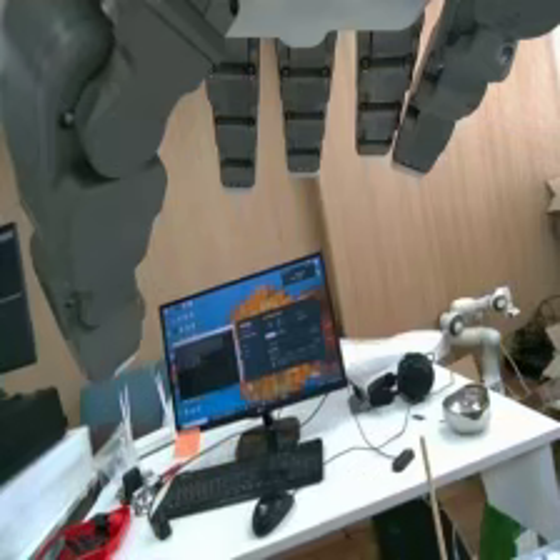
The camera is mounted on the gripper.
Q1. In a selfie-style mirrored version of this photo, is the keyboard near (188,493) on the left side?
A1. no

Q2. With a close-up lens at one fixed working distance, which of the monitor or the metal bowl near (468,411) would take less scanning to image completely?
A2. the metal bowl

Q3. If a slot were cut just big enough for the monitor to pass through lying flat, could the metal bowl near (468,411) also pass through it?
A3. yes

